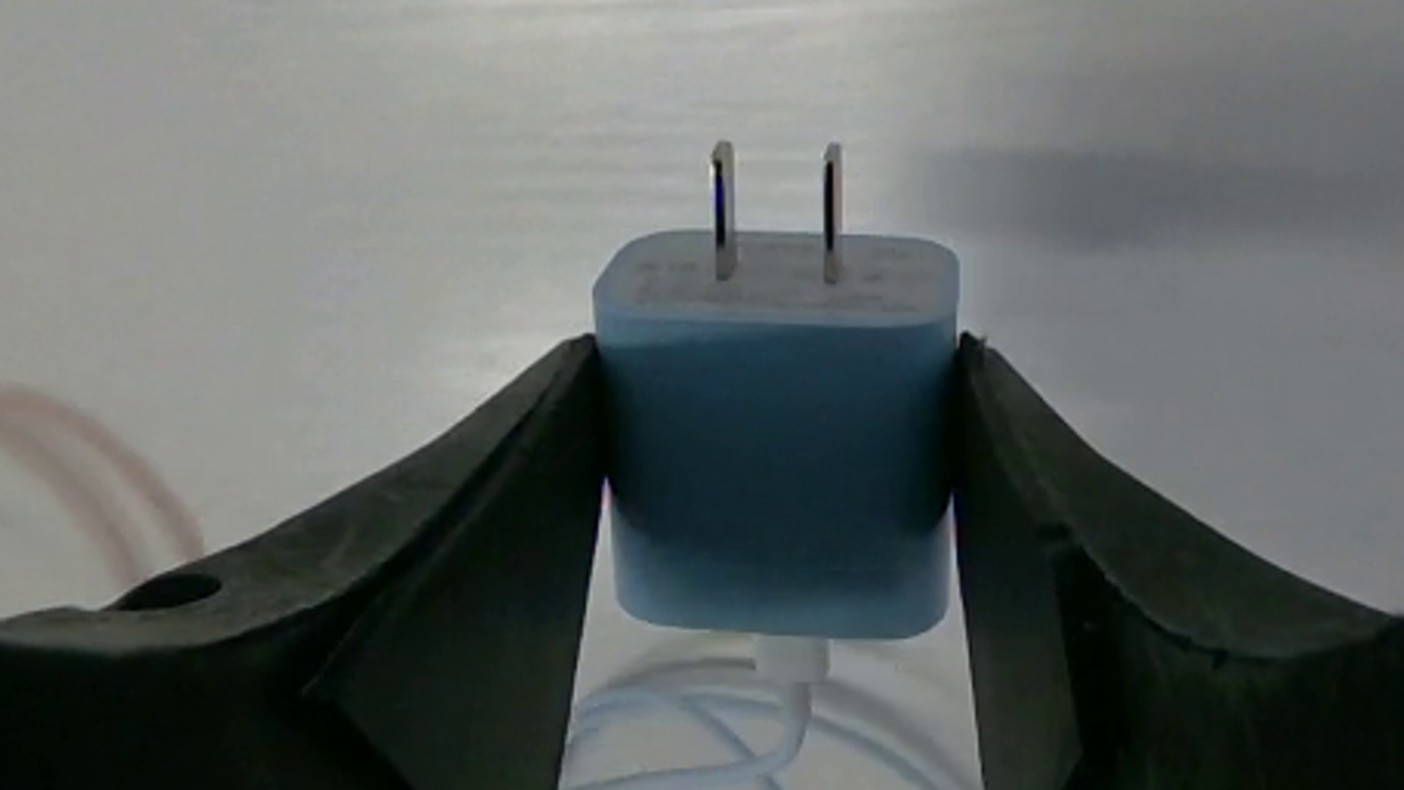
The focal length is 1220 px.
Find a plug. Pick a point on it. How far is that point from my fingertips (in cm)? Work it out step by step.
Where the fingertips would meet: at (777, 370), depth ≈ 14.9 cm
Plug: at (779, 362), depth ≈ 13.3 cm
Forward = object depth − fingertip depth = 13.3 − 14.9 = -1.6 cm
Right of the fingertips ≈ 0.1 cm
Down from the fingertips ≈ -0.3 cm
Straight-line distance = √(forward² + right² + down²) = √((-1.6)² + 0.1² + (-0.3)²) = 1.6 cm
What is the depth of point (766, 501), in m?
0.139
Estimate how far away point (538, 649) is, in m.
0.111
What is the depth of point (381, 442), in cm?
25.1
